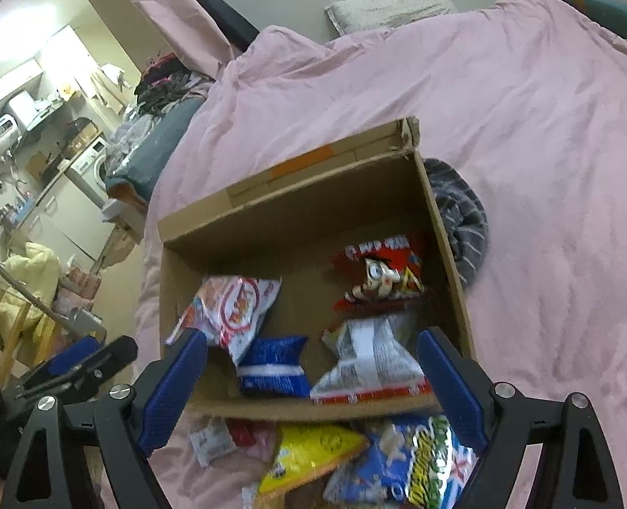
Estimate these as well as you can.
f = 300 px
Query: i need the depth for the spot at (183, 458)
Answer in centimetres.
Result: about 27.6 centimetres
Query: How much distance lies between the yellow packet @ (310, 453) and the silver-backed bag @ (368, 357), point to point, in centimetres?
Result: about 8.6 centimetres
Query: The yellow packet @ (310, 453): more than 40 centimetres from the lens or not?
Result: no
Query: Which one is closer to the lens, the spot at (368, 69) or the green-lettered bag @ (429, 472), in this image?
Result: the green-lettered bag @ (429, 472)
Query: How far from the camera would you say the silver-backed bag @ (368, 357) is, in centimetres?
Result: about 20.4 centimetres
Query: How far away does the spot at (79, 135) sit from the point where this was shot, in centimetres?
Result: about 201.4 centimetres
